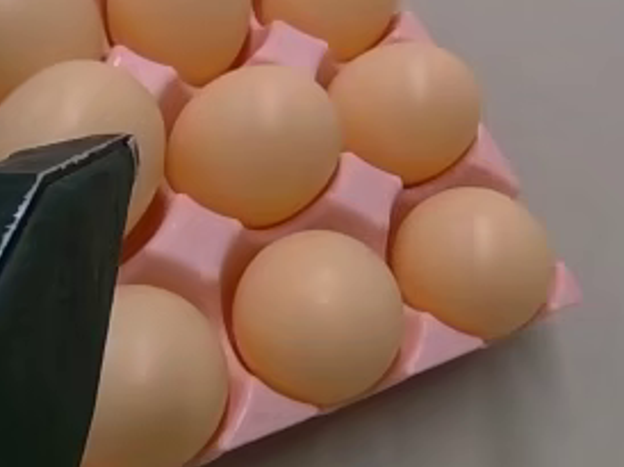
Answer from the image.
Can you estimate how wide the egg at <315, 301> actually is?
For the egg at <315, 301>, the width is 1.5 in.

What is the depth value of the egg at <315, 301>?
The picture puts the egg at <315, 301> at a depth of 7.7 in.

